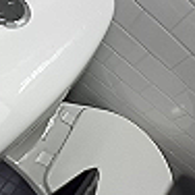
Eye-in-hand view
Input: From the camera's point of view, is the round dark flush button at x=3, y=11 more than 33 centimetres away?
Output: no
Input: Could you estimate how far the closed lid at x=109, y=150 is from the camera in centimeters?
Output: approx. 59.5 centimetres
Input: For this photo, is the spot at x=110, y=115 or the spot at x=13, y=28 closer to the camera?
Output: the spot at x=13, y=28
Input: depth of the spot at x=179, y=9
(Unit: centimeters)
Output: approx. 36.7 centimetres
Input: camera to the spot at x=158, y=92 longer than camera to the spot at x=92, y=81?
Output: no
